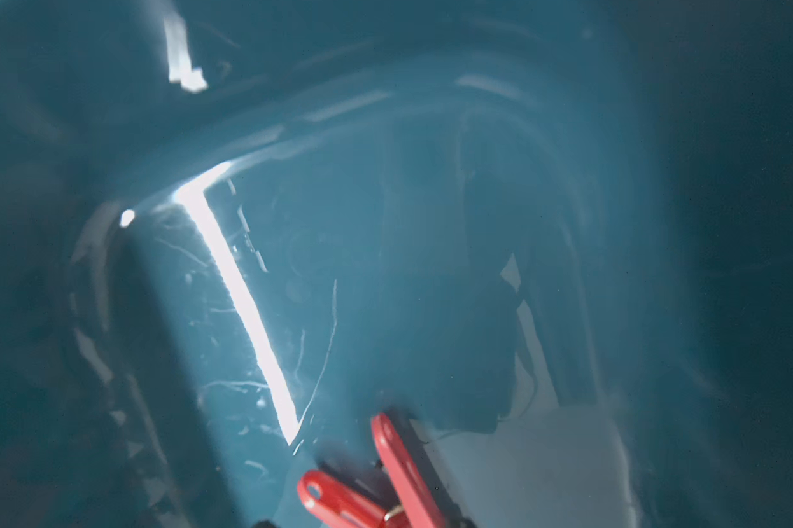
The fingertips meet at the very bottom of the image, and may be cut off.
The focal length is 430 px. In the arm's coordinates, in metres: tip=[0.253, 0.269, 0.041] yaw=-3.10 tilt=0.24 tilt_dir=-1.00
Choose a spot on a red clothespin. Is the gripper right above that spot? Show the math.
Red clothespin: pixel (408, 513)
Going straight down, the gripper lands at: (377, 462)
Gap right in the picture ≈ 0.010 m
Gap up in the picture ≈ -0.011 m
Picture right, in the arm's axes = (cos(yaw), sin(yaw)) = (cos(-3.10), sin(-3.10)) = (-0.999, -0.042)
Picture up, in the arm's axes = (-sin(yaw), cos(yaw)) = (0.042, -0.999)
Move = gap right × picture right + gap up × picture up = 0.010 × (-0.999, -0.042) + (-0.011) × (0.042, -0.999) = (-0.010, 0.011) m
Goal = tip + move = (0.253, 0.269) + (-0.010, 0.011) = (0.243, 0.280) m
Length of the move = √((-0.010)² + 0.011²) = 0.015 m
Lined up (within 0.02 m)? 0.015 < 0.02, so yes
